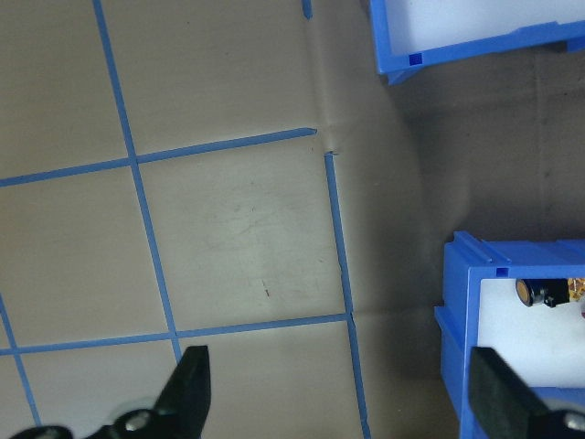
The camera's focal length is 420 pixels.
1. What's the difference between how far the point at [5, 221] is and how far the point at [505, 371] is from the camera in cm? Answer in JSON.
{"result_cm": 44.9}
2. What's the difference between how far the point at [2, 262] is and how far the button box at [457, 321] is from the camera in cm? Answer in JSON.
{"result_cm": 13.8}
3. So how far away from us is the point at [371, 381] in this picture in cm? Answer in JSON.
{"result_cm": 56.3}
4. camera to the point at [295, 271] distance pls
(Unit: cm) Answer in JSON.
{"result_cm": 54.2}
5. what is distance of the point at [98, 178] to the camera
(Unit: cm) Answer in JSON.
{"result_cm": 54.4}
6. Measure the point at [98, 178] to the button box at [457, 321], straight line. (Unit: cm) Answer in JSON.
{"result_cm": 46.4}
